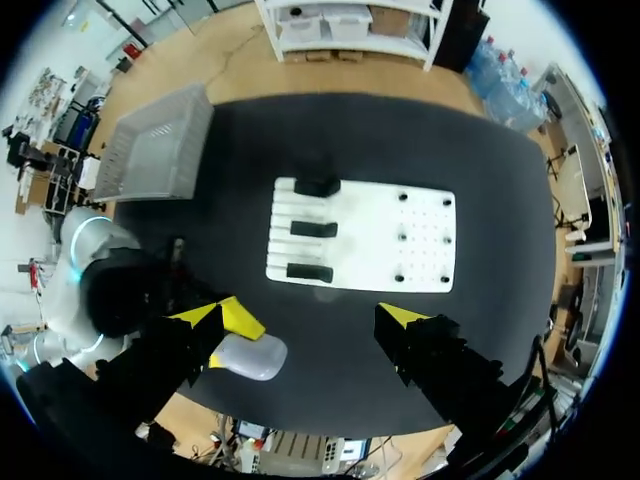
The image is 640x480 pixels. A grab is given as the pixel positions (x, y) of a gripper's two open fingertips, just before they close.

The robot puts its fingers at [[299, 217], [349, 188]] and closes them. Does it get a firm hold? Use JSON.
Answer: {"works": false, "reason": "slips"}

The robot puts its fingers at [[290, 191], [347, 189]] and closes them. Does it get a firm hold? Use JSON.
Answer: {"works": true}

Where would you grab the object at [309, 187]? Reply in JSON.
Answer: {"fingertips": [[317, 206], [319, 178]]}

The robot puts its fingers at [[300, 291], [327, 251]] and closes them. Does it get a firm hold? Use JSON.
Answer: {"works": true}

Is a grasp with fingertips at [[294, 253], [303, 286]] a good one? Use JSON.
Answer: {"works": true}

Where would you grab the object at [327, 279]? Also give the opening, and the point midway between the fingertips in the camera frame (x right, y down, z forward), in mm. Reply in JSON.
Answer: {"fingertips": [[309, 285], [312, 256]], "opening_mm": 41, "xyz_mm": [6, 54, 303]}

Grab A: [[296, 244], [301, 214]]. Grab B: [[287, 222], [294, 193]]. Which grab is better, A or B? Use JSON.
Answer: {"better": "A", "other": "slips"}

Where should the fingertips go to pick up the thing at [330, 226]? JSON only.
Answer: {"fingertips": [[313, 245], [316, 216]]}

